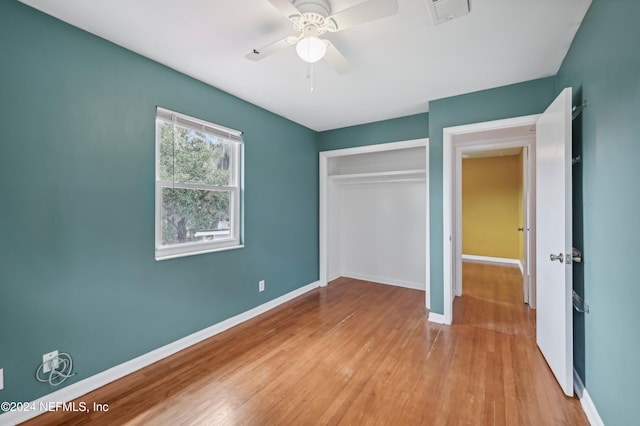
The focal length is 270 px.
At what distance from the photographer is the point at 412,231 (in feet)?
14.5

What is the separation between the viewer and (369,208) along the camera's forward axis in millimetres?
4820

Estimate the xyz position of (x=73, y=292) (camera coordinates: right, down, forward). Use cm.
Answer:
(-171, 55, 189)

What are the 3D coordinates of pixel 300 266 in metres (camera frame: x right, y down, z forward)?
(-0.30, 0.81, 4.14)

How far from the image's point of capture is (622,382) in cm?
134

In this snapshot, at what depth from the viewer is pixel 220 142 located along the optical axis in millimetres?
3010

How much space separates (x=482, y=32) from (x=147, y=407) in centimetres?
345

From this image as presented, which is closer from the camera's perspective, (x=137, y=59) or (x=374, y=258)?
(x=137, y=59)

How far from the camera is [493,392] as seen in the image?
6.37 feet

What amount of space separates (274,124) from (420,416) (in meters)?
3.37

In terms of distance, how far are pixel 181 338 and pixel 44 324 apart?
1.02 m

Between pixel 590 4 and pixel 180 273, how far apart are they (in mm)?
3601

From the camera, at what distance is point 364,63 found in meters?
2.38

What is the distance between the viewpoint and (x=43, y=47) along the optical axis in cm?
177

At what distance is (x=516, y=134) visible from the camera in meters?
3.53

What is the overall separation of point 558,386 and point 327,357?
1733 millimetres

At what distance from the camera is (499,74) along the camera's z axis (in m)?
2.57

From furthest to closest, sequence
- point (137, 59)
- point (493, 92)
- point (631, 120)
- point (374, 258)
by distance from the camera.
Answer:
point (374, 258) > point (493, 92) > point (137, 59) > point (631, 120)

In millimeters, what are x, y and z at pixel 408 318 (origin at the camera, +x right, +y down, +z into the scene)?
(1053, 1255, 3244)

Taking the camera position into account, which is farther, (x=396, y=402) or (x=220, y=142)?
(x=220, y=142)

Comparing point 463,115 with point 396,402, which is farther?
point 463,115

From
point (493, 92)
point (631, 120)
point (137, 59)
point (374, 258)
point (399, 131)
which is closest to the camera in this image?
point (631, 120)

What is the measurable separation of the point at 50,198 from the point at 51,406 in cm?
136
